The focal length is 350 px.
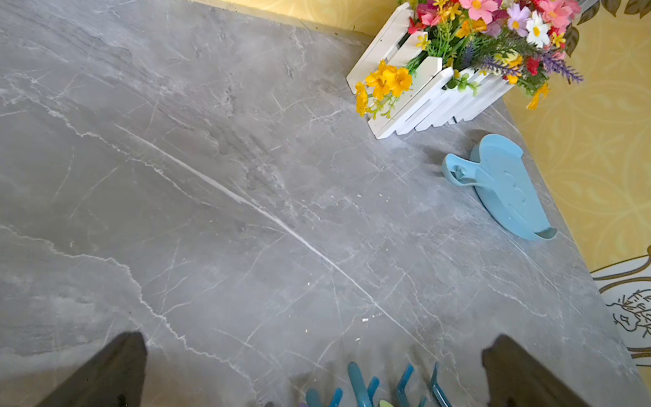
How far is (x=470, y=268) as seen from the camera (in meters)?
0.417

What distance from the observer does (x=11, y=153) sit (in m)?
0.244

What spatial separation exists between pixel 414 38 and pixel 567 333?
0.365 m

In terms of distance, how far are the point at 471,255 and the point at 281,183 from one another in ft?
0.775

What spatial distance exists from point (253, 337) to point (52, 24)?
0.311m

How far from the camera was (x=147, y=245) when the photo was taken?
0.267 metres

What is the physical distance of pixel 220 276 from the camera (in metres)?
0.285

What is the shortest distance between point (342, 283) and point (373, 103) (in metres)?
0.169

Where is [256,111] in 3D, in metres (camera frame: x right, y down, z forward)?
(-0.073, -0.092, 0.361)

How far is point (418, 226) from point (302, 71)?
217mm

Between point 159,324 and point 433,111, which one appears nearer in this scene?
point 159,324

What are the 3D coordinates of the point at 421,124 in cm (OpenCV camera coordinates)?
(12.4, -9.8, 45.8)

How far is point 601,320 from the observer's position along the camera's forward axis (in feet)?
1.598

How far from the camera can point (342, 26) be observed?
50.4cm

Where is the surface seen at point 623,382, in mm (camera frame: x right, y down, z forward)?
(344, 190, 460)

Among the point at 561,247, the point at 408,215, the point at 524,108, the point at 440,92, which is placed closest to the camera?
the point at 440,92

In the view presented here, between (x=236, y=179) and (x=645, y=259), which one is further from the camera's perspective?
(x=645, y=259)

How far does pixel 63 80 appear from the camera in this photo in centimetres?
27.8

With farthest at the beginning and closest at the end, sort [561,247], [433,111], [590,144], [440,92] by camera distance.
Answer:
[590,144], [561,247], [433,111], [440,92]

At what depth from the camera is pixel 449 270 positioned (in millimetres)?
401

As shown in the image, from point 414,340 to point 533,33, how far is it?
290mm

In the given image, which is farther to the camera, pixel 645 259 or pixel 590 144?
pixel 590 144

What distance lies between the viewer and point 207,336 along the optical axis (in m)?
0.266
